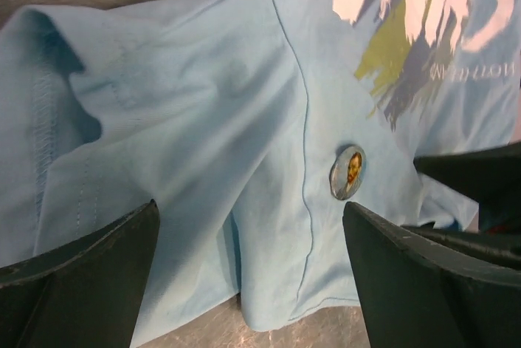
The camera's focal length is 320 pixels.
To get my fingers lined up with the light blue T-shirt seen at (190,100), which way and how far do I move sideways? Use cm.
left 2.9 cm
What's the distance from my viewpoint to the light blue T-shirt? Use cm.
roughly 15.6 cm
